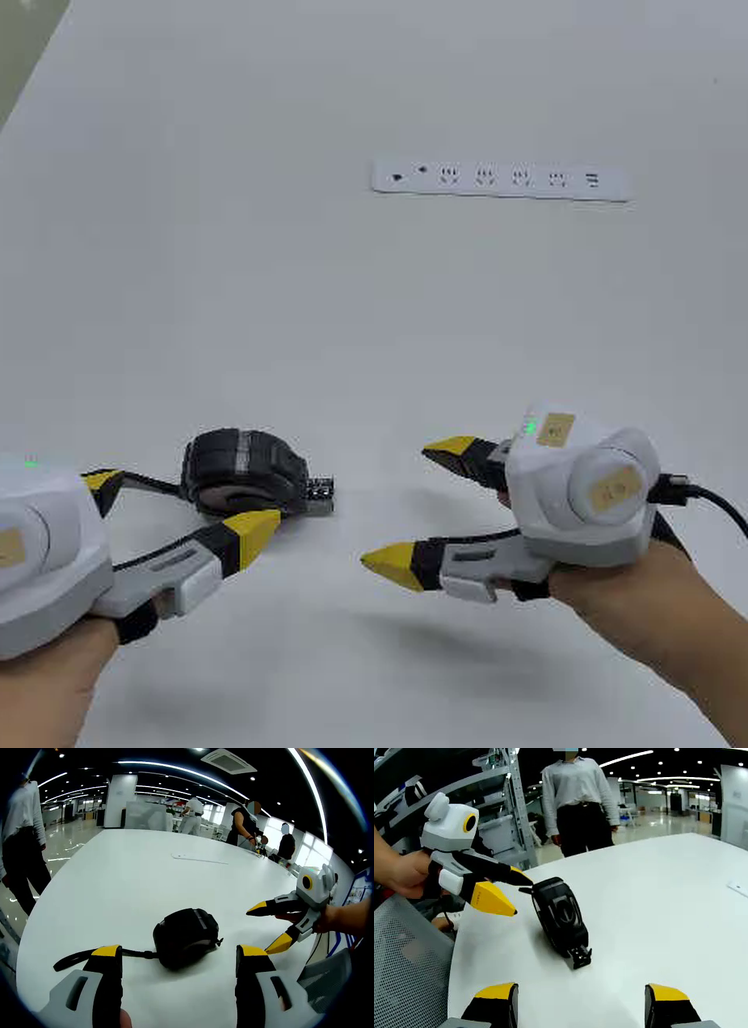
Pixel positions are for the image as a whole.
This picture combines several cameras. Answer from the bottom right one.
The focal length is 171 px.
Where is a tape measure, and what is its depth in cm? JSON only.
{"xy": [561, 914], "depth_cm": 20.8}
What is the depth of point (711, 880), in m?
0.329
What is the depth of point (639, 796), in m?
4.872
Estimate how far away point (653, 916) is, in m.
0.269
